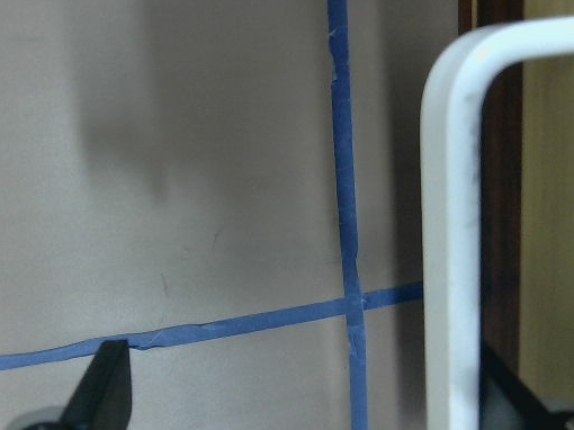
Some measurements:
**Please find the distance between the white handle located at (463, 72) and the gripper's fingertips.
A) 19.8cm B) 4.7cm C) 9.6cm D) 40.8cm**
C) 9.6cm

